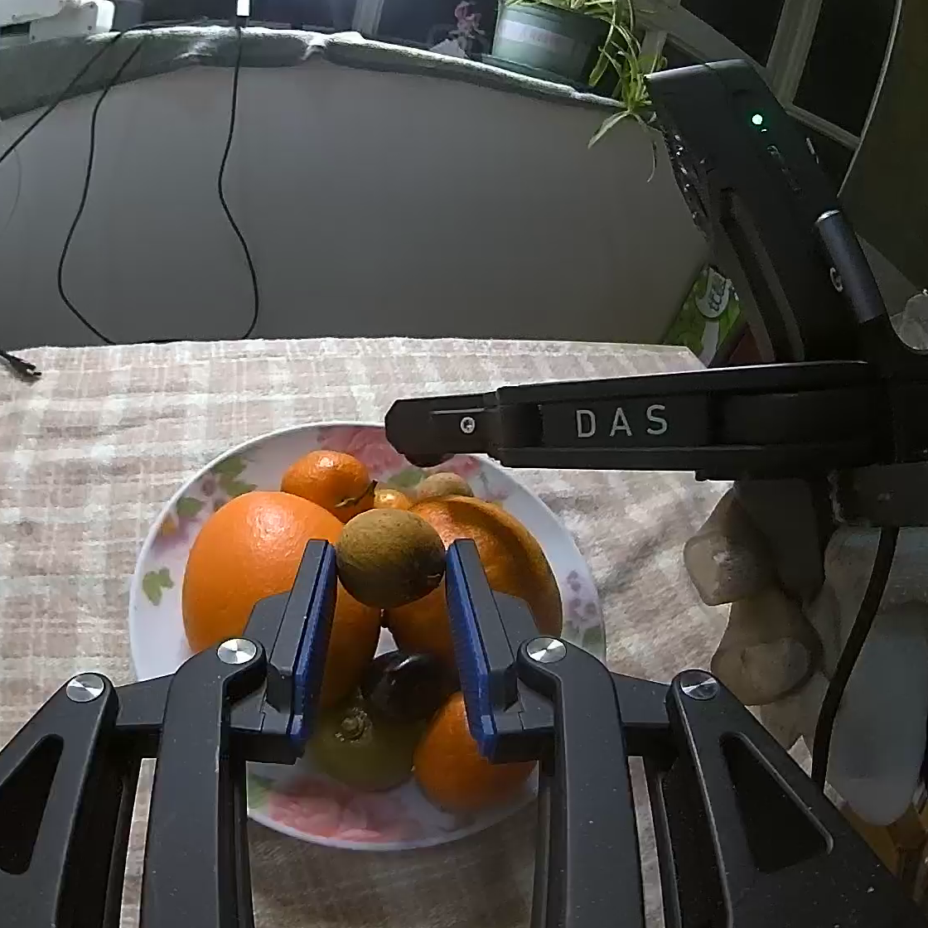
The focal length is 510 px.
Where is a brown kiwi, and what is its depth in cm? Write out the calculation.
Pixel: (389, 558)
Opposite edges: (384, 509), (398, 606)
Span in the image = √((398 - 384)² + (606 - 509)²) = 98 px
Actual span ≈ 2.3 cm
Distance from the camera = focal length · actual span / span in the image = 510 · 2.3 / 98 = 12.0 cm
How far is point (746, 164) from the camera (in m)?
0.083
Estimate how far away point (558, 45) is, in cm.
48.4
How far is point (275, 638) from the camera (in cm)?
8.4
